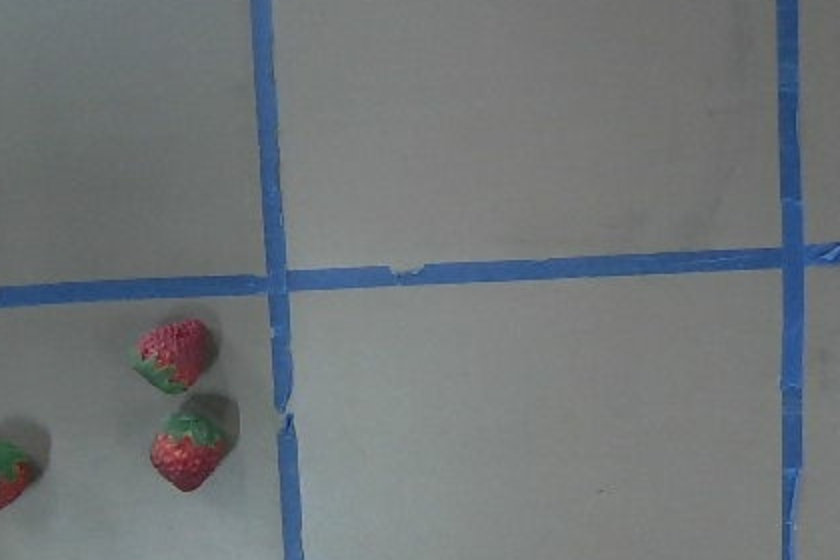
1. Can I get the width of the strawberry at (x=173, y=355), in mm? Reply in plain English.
A gripper closing on the strawberry at (x=173, y=355) needs an opening of about 29 millimetres.
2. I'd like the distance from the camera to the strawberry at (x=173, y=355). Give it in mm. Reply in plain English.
The depth at the strawberry at (x=173, y=355) is 418 millimetres.
